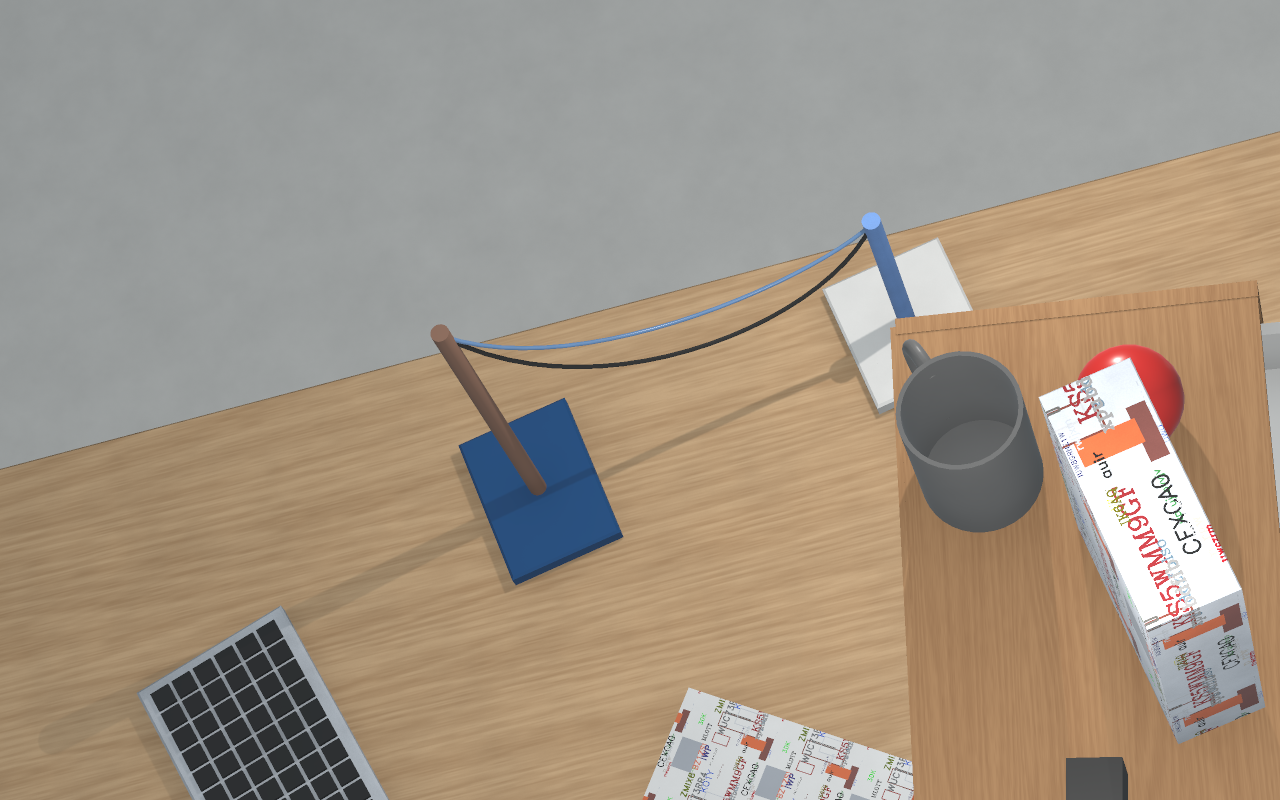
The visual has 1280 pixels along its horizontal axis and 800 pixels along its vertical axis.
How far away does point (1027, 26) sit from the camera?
370.5cm

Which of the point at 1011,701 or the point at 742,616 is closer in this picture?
the point at 1011,701

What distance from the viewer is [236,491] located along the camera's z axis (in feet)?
9.850

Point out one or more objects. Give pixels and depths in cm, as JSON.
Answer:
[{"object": "box", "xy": [1155, 550], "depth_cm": 213.7}]

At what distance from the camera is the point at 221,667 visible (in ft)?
9.601

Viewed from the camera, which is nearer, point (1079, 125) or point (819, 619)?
point (819, 619)

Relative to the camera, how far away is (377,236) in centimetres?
376.8

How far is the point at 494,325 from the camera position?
3.701 meters

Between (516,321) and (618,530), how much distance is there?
820 mm

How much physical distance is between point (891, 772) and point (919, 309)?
369 millimetres

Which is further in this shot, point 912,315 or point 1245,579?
point 912,315

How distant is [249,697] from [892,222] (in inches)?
39.40

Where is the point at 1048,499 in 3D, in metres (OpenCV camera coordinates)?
(0.256, 0.062, 2.388)

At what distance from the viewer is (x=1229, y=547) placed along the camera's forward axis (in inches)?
92.53

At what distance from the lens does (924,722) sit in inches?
92.44

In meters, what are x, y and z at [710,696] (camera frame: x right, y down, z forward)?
(0.053, 0.221, 2.838)

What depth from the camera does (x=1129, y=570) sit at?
213.6 cm

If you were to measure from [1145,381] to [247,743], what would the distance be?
2.855 feet
